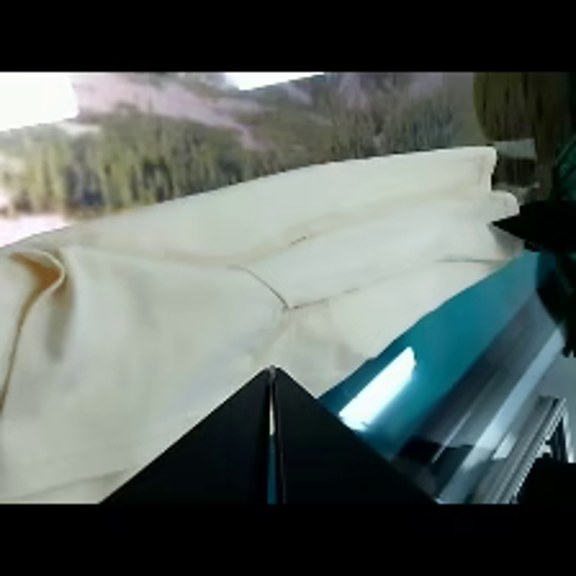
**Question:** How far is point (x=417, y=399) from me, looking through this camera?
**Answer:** The camera sees point (x=417, y=399) at a depth of 667 mm.

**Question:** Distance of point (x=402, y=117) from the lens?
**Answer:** Measured from the camera, point (x=402, y=117) is 639 mm away.

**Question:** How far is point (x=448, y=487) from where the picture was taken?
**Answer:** In camera coordinates, point (x=448, y=487) has a depth of 670 mm.

